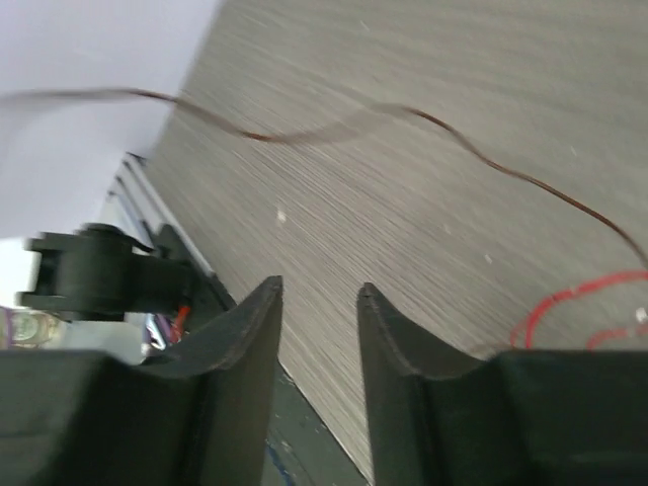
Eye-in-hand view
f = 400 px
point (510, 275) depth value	23.6 centimeters
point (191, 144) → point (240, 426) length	49.0 centimeters
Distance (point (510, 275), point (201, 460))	21.6 centimeters
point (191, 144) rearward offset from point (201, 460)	45.1 centimeters
